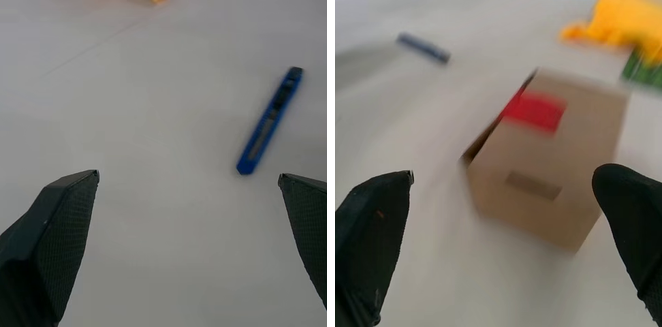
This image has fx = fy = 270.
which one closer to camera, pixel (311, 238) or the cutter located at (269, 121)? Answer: pixel (311, 238)
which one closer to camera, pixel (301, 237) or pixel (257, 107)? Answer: pixel (301, 237)
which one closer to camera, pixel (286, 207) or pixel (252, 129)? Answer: pixel (286, 207)
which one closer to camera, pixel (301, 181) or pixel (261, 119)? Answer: pixel (301, 181)
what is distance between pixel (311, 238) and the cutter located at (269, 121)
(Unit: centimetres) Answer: roughly 16.6 centimeters
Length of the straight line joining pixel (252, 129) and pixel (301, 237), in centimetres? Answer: roughly 16.7 centimeters
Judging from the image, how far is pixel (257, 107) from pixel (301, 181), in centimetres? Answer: roughly 18.2 centimeters
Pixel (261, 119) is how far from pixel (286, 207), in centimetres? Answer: roughly 14.7 centimeters
